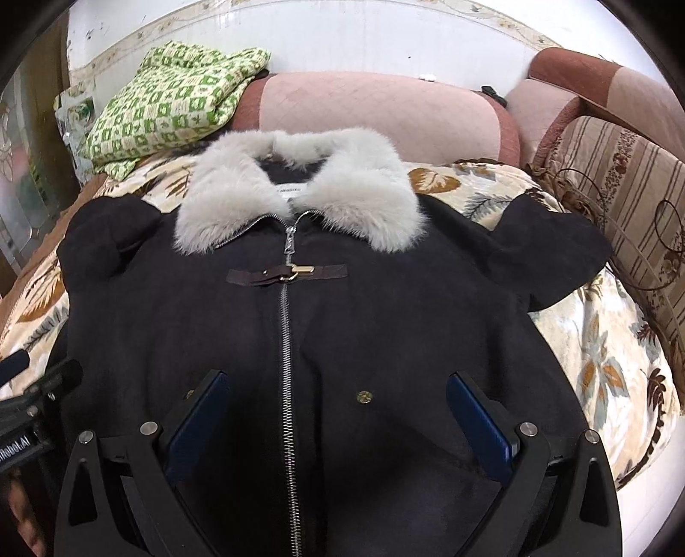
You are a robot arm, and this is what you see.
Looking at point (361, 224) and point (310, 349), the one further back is point (361, 224).
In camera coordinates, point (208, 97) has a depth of 39cm.
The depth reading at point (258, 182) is 32cm.
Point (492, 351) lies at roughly 18cm from the camera.
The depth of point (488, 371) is 17cm.
